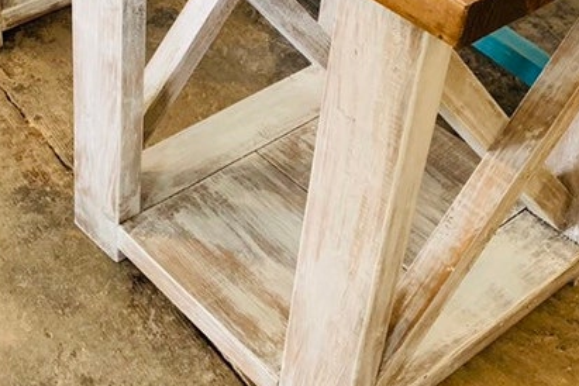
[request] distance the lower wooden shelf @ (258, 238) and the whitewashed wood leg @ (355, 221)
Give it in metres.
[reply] Somewhere around 0.383 metres.
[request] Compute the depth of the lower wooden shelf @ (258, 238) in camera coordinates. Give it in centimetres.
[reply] Looks like 193.4 centimetres.
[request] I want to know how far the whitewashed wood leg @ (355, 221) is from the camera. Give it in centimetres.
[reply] Estimated at 156.3 centimetres.
